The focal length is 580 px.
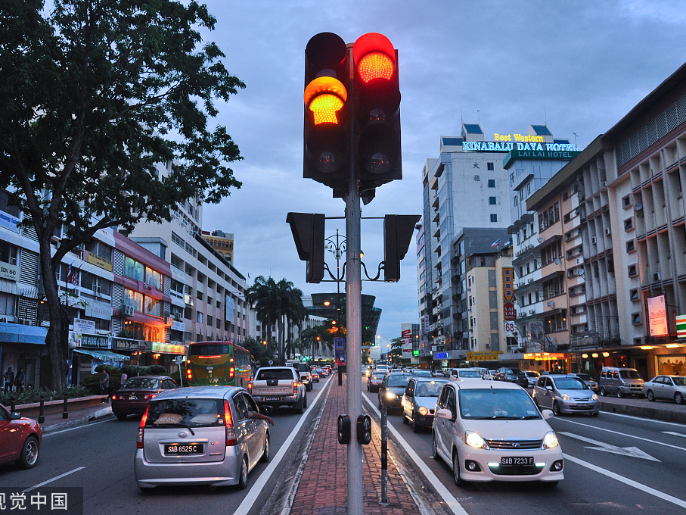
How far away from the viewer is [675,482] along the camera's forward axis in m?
9.30

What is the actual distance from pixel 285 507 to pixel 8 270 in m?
33.6

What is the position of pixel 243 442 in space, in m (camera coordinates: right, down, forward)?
(-1.58, 2.96, 9.32)

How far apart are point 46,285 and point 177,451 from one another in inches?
749

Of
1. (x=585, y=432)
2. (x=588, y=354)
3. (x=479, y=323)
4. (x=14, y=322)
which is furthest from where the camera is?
(x=479, y=323)

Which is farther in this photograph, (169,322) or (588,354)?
(169,322)

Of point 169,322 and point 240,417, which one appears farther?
point 169,322

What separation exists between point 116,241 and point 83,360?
465 inches

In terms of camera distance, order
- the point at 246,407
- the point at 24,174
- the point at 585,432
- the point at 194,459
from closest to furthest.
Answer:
the point at 194,459
the point at 246,407
the point at 585,432
the point at 24,174

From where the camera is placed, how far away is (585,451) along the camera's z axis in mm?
12783

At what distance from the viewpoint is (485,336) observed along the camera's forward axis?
7871 centimetres

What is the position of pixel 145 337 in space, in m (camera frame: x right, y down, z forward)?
(-19.81, 8.01, 58.83)

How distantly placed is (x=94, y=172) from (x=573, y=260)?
4044cm

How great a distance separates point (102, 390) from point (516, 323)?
49954mm

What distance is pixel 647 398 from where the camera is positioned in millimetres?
30900

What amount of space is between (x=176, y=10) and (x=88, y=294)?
2934 centimetres

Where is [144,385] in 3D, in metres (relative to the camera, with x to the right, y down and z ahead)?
(-7.19, 4.64, 21.19)

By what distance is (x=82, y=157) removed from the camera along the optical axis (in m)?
26.4

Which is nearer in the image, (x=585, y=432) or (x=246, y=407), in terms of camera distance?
(x=246, y=407)

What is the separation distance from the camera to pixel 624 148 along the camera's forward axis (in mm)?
41875

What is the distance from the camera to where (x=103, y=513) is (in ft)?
25.2

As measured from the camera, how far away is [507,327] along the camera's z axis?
200ft

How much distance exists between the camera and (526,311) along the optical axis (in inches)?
2551
